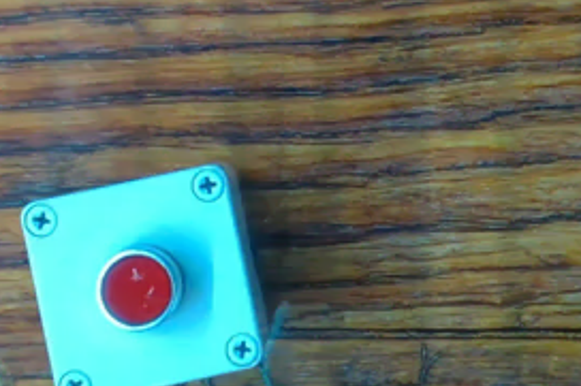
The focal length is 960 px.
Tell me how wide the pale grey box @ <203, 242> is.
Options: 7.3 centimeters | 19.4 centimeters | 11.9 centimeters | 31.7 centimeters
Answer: 7.3 centimeters
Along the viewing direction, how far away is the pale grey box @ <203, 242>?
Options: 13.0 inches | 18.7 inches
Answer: 13.0 inches
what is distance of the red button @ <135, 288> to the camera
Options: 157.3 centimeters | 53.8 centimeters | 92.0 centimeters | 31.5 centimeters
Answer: 31.5 centimeters
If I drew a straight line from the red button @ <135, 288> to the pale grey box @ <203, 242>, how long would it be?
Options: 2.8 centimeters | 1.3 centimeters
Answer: 2.8 centimeters
